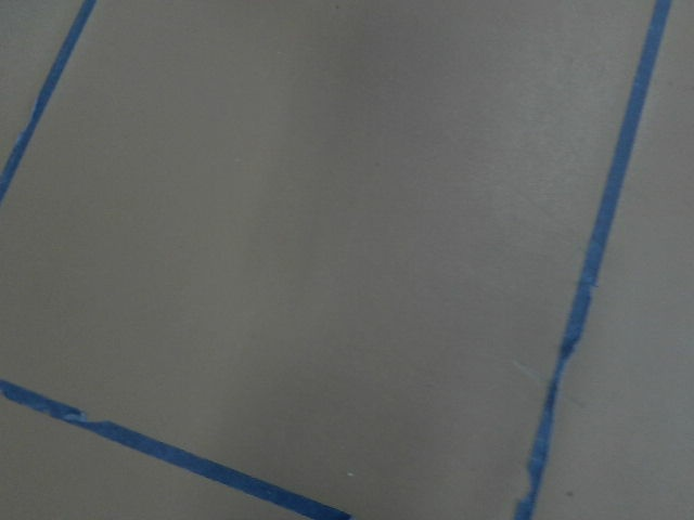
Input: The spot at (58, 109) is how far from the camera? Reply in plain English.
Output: About 36.8 centimetres from the camera.
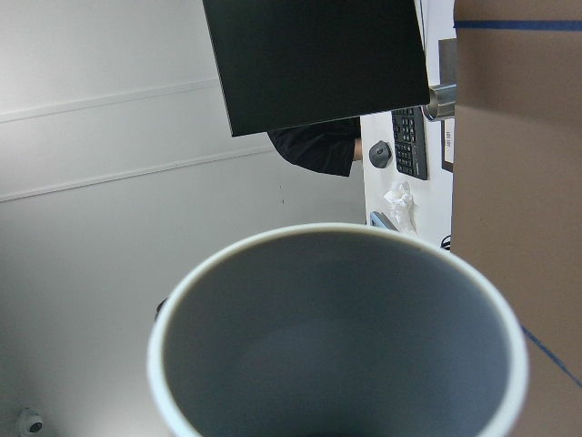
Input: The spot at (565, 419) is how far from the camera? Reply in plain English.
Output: About 56.1 centimetres from the camera.
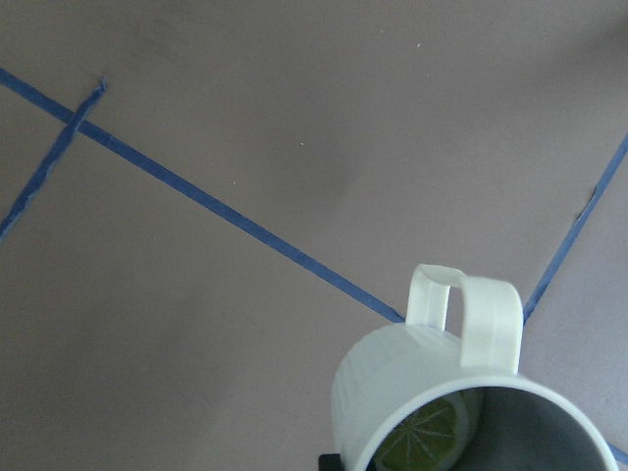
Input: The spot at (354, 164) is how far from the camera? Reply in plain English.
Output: About 37.3 centimetres from the camera.
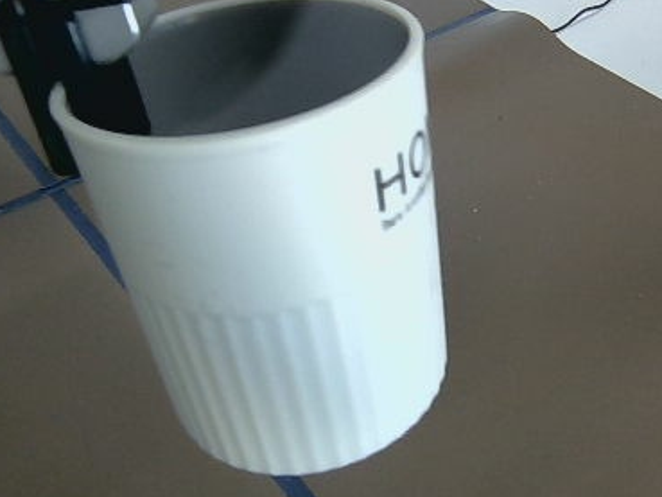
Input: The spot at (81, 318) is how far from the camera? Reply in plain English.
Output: About 47.3 centimetres from the camera.
